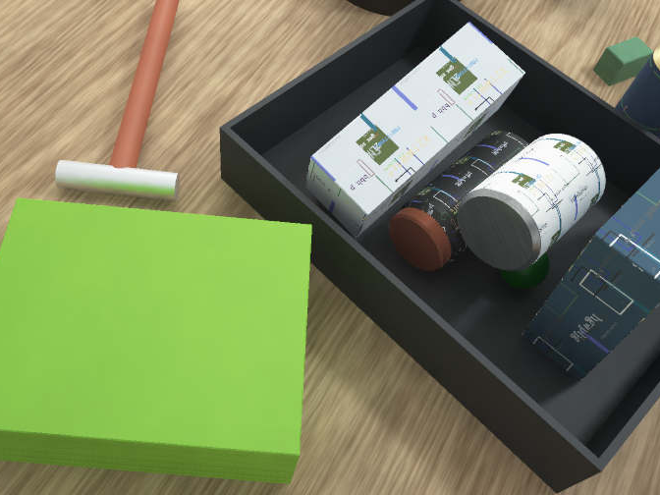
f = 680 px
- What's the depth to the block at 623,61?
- 29.7 inches, roughly.
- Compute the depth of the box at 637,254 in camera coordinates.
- 18.4 inches from the camera.
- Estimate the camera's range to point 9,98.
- About 26.5 inches from the camera.
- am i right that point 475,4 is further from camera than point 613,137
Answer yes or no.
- Yes.
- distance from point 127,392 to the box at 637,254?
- Roughly 14.0 inches in a straight line.
